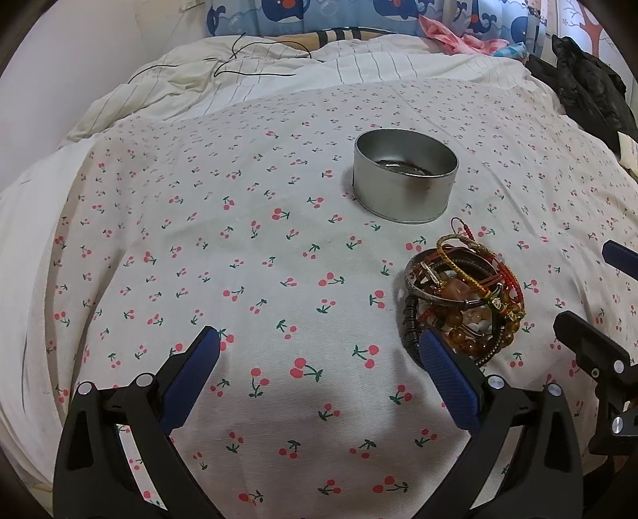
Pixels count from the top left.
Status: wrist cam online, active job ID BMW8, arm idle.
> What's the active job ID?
The active job ID is BMW8.
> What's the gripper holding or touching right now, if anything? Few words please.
Nothing, jaws are open
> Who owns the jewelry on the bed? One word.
Unknown
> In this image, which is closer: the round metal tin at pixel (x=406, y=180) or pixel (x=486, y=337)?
pixel (x=486, y=337)
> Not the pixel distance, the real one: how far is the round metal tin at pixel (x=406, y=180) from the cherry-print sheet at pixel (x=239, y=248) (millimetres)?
155
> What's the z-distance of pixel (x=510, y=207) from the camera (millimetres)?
198
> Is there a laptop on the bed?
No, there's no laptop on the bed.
